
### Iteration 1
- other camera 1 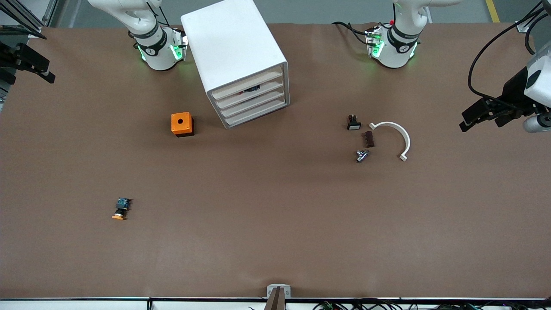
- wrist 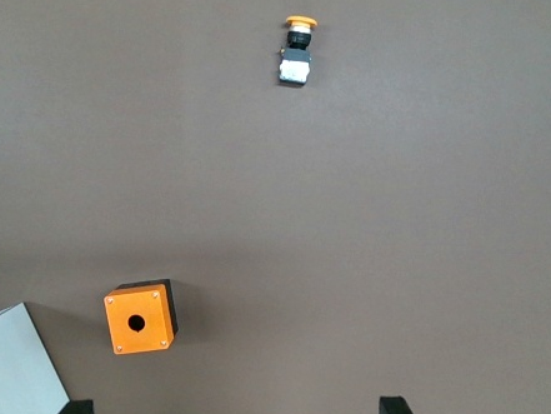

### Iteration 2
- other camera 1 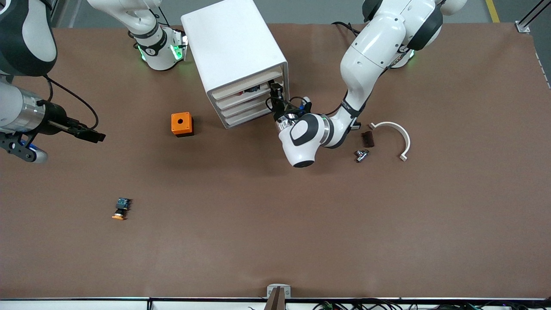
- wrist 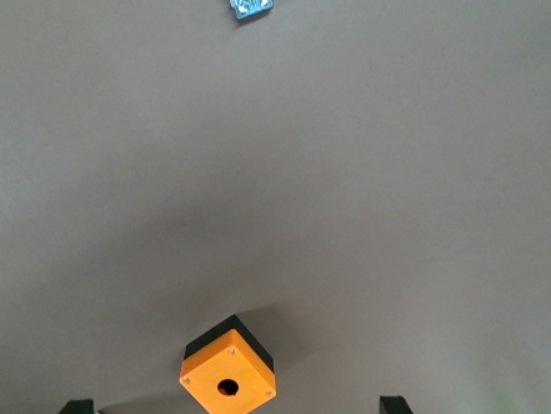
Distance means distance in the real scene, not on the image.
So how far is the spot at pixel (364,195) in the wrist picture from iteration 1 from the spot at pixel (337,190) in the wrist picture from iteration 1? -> 3.7 cm
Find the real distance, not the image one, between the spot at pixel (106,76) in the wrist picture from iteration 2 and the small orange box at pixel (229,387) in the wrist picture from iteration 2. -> 33.6 cm
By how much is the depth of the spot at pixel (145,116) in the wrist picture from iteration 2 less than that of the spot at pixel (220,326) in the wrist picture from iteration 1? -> 19.8 cm
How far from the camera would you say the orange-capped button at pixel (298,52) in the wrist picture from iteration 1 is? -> 60.3 cm
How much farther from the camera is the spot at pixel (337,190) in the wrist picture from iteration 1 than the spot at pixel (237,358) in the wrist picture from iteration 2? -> 16.6 cm
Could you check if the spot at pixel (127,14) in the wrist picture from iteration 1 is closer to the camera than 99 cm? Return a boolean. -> true
